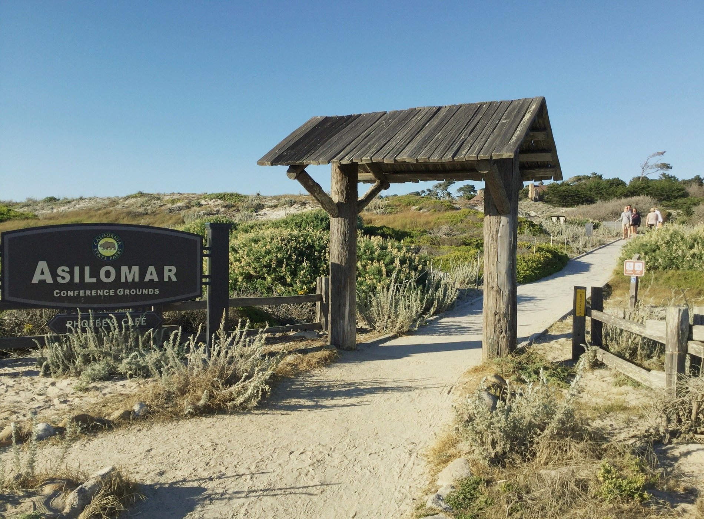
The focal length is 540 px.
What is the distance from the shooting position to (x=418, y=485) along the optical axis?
394 cm

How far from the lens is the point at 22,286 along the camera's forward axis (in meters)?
6.12

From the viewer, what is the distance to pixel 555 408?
426 cm

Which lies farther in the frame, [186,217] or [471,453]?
[186,217]

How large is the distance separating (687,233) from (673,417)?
12297 millimetres

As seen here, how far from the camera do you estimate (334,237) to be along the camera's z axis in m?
7.61

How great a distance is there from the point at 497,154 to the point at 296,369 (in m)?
3.46

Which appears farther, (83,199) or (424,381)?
(83,199)

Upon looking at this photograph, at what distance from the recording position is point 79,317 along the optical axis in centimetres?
627

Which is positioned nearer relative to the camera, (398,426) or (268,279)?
(398,426)

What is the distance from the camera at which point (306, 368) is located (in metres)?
6.74

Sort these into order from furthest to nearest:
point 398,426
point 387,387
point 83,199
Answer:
point 83,199 → point 387,387 → point 398,426

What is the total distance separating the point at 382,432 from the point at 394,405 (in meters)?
0.74

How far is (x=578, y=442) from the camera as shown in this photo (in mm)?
4102

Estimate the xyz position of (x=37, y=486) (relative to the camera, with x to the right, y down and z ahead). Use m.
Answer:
(-2.01, 1.45, 3.45)

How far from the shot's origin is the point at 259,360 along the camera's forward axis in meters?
5.96

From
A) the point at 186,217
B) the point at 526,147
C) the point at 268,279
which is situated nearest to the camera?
the point at 526,147

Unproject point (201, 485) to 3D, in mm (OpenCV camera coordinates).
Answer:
(-1079, 1614, 3855)

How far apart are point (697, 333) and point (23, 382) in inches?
270

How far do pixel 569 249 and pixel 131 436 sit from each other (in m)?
19.5

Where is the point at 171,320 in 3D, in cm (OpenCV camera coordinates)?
(-288, 98, 859)

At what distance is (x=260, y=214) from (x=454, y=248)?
16.9 metres

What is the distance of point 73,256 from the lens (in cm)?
630
